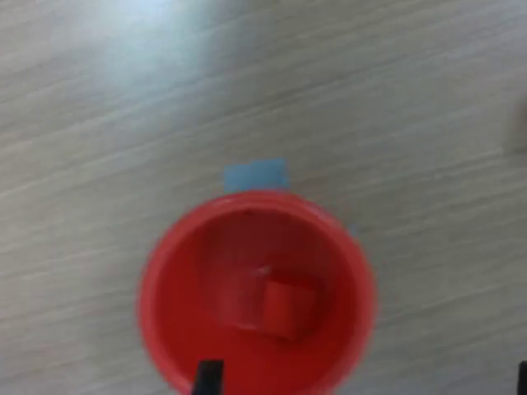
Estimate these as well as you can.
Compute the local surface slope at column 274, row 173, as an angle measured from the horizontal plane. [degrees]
0
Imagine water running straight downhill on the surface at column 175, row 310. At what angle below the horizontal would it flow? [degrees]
83
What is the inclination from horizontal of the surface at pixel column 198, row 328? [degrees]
85
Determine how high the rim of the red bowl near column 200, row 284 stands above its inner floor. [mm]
67
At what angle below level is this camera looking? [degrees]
80
